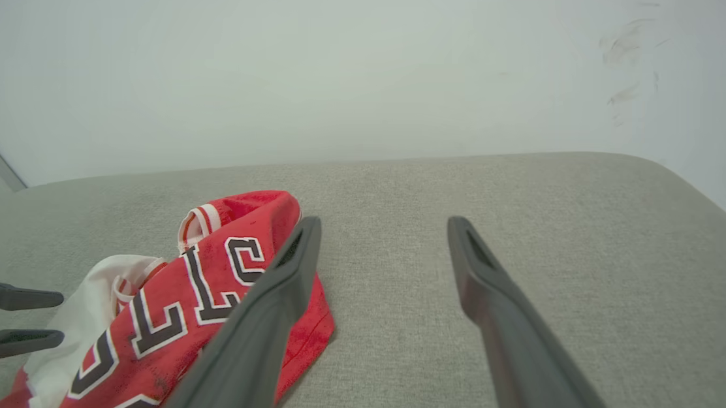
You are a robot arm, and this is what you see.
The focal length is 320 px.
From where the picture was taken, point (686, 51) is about 0.47 meters away.
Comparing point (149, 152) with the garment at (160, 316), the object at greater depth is point (149, 152).
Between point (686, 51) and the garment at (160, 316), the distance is 0.78 meters.
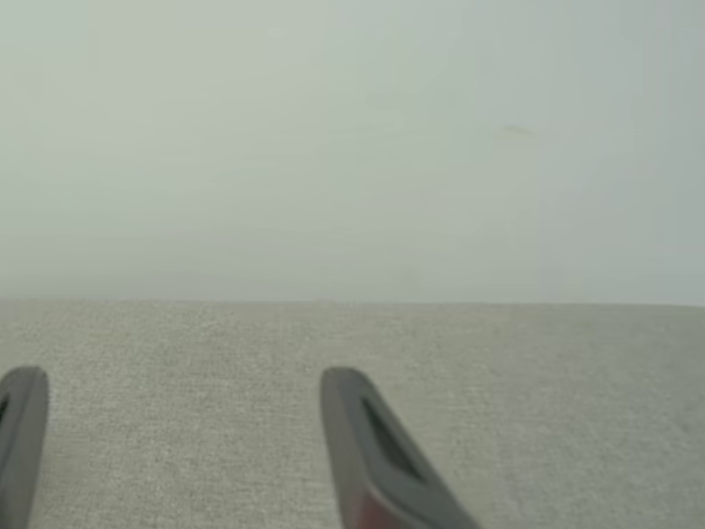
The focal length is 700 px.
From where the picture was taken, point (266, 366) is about 0.39 meters away.
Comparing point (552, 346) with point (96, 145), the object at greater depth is point (96, 145).
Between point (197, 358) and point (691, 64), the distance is 0.45 meters.
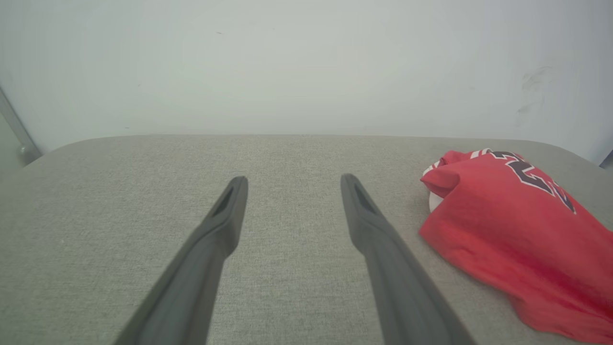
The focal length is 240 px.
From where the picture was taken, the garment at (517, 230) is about 0.19 meters away.
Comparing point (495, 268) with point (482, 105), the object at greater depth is point (482, 105).
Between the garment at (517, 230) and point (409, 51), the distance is 0.51 meters.
